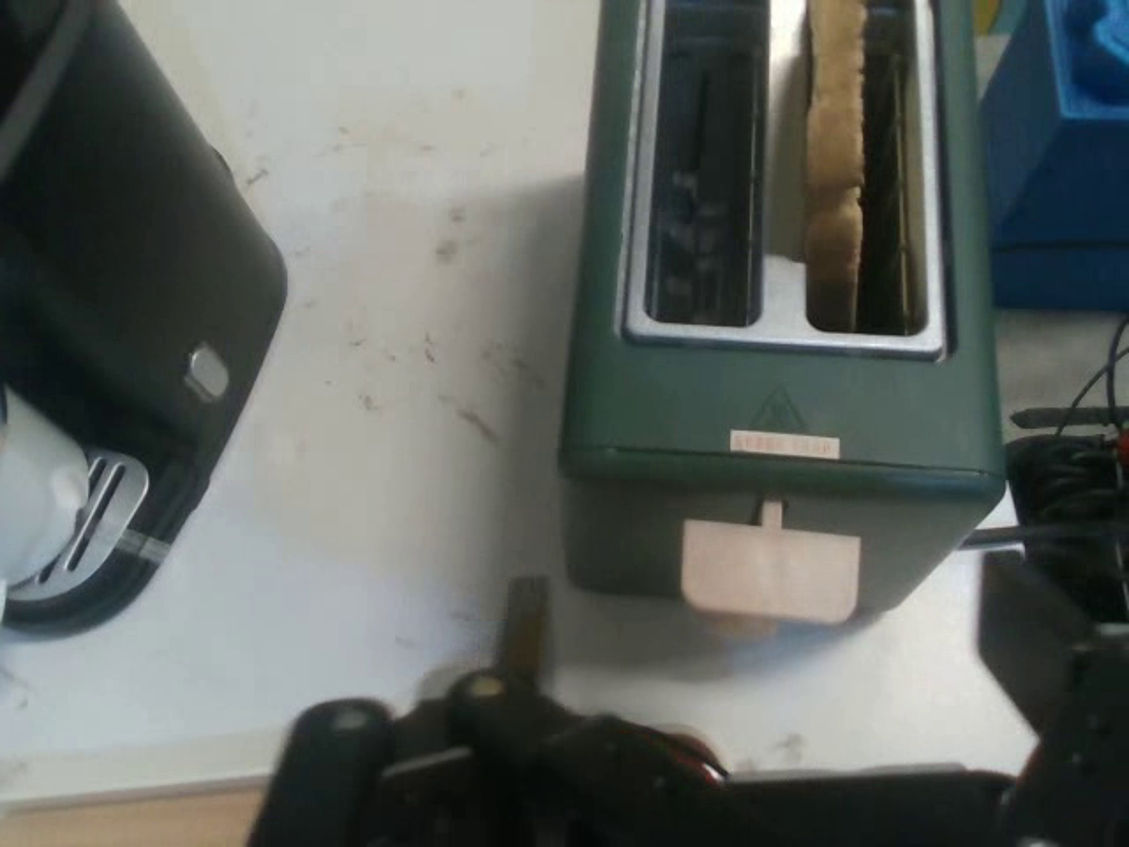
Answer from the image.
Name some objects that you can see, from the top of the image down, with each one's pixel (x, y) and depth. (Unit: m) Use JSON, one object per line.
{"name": "blue plastic box", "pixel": [1055, 108], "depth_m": 0.822}
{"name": "bread slice", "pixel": [835, 163], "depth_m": 0.294}
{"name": "black coffee machine", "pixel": [142, 297], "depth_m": 0.390}
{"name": "green toaster", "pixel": [722, 450], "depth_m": 0.298}
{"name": "white cup", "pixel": [43, 472], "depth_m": 0.405}

